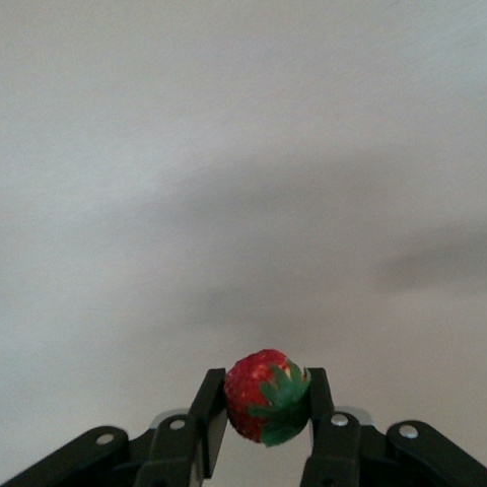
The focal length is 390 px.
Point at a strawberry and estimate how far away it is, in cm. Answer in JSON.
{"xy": [266, 388], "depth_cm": 13.5}
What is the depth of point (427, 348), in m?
0.253
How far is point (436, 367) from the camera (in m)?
0.256
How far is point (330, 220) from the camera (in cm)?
24.2
